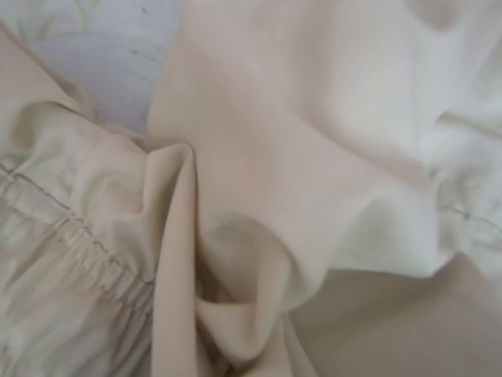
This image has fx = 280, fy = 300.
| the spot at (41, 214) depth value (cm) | 8.7 |
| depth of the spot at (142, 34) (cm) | 11.9 |
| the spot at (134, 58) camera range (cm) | 12.0 |
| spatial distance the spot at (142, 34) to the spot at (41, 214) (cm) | 8.3 |
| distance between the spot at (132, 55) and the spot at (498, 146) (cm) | 15.3 |
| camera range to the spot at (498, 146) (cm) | 12.3 |
